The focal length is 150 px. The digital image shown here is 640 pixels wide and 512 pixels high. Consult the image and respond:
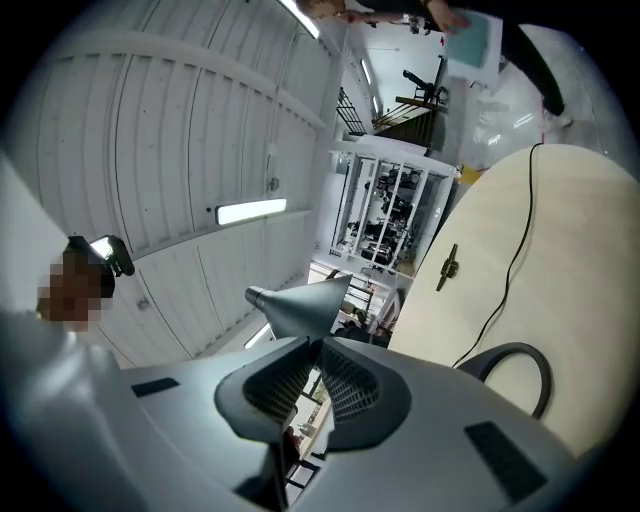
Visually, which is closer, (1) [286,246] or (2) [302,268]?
(1) [286,246]

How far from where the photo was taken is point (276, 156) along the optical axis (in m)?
2.175

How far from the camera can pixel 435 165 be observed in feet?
6.669

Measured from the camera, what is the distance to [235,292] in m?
2.395

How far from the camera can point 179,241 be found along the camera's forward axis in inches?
48.46

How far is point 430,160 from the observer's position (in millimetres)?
2044

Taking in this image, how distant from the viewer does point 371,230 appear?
3.292 meters

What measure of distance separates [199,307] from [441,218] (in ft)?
13.366

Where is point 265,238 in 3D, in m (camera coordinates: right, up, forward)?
(-0.983, 0.395, 2.690)

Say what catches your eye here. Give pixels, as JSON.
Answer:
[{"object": "cone", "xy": [300, 302]}]

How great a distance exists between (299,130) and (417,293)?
3229 mm

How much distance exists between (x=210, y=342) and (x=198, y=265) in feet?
4.812

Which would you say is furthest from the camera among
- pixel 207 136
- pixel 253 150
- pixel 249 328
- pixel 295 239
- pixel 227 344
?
pixel 295 239

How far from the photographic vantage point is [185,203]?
4.162 feet

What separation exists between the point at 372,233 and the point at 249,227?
2542 mm

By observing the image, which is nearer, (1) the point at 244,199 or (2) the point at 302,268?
(1) the point at 244,199

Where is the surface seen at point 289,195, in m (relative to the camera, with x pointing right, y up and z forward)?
(-0.585, 1.291, 2.862)

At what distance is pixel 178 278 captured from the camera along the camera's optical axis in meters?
1.421
